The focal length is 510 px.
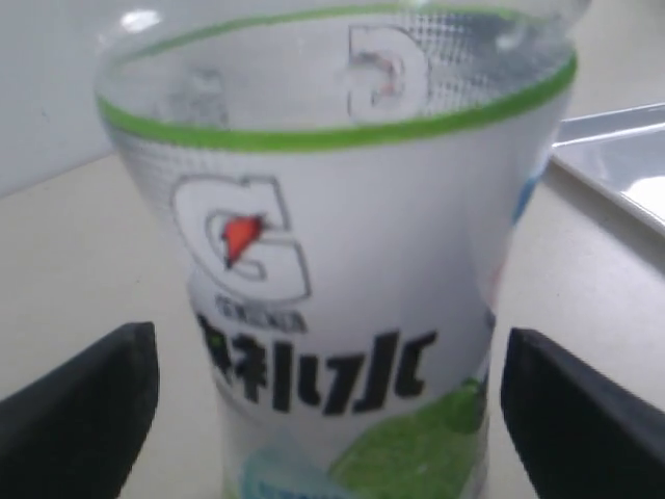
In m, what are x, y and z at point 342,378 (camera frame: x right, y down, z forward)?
(0.002, 0.023, 0.077)

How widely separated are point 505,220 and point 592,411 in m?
0.216

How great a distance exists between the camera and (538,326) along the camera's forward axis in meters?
0.216

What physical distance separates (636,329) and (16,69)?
1.201 ft

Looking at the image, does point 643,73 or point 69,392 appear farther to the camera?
point 643,73

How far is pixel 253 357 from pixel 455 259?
0.194m

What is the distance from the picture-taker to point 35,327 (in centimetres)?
23.4

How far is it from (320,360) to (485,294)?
0.176 meters

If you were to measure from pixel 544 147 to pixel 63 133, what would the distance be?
32.8 cm

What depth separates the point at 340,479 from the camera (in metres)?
0.091

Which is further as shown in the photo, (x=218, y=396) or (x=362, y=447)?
(x=218, y=396)

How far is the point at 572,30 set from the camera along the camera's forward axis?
0.619 m

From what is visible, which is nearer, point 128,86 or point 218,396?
point 218,396

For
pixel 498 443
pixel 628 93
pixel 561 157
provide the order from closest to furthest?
pixel 498 443 < pixel 561 157 < pixel 628 93

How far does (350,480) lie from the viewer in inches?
3.59

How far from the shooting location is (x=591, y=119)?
36.3 centimetres

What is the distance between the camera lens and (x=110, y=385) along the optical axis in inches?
3.50

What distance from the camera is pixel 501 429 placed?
0.582 feet

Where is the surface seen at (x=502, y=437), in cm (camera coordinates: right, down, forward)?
(5.8, 7.1, 17.5)

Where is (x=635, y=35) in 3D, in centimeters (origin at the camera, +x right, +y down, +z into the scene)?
(34.8, -21.8, 58.9)

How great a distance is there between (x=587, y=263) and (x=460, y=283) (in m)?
0.063

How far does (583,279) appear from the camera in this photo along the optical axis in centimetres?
24.0

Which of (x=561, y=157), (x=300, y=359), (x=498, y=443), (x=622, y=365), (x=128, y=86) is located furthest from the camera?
(x=128, y=86)
